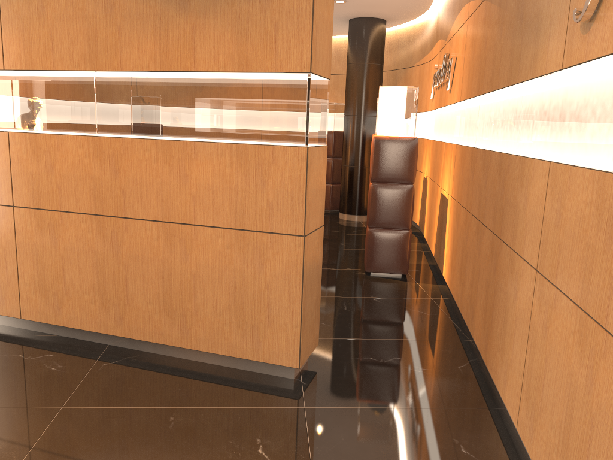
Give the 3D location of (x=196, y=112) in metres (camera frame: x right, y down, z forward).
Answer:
(-0.66, -0.70, 3.18)

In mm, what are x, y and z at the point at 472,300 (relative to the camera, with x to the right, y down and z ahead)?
(1234, 527, 3942)

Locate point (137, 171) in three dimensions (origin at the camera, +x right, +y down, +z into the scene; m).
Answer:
(-1.07, -0.37, 3.36)

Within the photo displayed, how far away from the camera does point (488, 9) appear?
4028 mm

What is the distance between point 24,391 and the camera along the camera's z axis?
3065 millimetres

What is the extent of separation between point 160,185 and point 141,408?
1327 mm

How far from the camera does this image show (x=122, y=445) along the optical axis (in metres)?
2.59

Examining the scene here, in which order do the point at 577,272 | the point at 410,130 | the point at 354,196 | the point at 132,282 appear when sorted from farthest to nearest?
the point at 354,196 → the point at 410,130 → the point at 132,282 → the point at 577,272

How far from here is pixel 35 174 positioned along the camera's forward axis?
3.61m

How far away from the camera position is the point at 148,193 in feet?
11.0

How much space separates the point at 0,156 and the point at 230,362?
7.02 feet

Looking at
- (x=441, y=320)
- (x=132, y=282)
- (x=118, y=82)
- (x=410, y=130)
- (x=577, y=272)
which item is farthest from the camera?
(x=410, y=130)

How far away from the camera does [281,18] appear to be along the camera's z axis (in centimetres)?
292

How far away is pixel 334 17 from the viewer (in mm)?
8568

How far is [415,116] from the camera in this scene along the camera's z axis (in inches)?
214

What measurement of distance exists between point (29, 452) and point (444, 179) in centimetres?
464

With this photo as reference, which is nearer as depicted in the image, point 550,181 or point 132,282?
point 550,181

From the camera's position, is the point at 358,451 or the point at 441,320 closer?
the point at 358,451

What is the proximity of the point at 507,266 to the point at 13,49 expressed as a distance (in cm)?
341

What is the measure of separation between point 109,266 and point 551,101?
2.82 meters

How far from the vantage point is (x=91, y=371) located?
10.9 feet

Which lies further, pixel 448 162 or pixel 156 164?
pixel 448 162

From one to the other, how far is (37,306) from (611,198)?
364 cm
